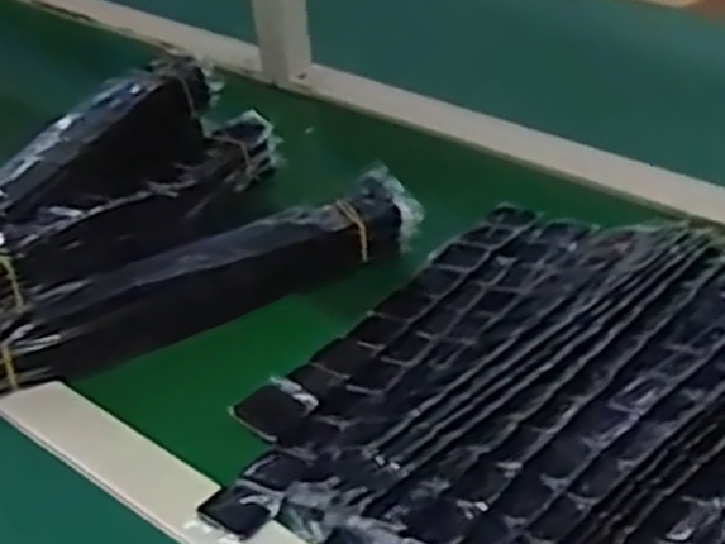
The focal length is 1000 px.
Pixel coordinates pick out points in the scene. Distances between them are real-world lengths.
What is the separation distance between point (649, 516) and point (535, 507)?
2.26 inches

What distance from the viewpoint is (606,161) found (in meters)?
0.83

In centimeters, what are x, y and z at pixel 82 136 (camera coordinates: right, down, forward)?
(-21.9, -10.6, 78.1)

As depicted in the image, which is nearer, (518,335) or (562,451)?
(562,451)

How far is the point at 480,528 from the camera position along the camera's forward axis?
1.628ft

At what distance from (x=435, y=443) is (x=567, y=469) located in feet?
0.24

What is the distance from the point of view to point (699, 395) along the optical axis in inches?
22.03

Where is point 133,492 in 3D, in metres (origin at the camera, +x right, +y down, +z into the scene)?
(-0.137, 0.132, 0.596)

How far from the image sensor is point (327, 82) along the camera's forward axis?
1.02 metres

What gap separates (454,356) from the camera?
65.4 cm

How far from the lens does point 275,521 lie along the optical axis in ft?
1.85

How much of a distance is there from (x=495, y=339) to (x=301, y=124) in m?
0.37

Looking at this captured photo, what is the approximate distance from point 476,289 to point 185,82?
33.0 cm

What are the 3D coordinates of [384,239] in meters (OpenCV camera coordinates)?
(0.016, -0.025, 0.758)

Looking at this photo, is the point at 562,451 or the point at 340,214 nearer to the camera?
the point at 562,451

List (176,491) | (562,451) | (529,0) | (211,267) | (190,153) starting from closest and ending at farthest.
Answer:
(562,451)
(176,491)
(211,267)
(190,153)
(529,0)

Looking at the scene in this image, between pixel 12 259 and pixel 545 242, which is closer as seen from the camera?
pixel 12 259

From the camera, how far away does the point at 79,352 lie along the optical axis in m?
0.68

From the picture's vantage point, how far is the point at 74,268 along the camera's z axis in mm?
684

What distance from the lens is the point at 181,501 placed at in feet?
1.90

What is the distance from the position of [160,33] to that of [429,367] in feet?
2.16

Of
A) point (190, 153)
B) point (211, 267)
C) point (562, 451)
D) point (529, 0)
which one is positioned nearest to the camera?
point (562, 451)

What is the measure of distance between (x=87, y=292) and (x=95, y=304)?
0.01m
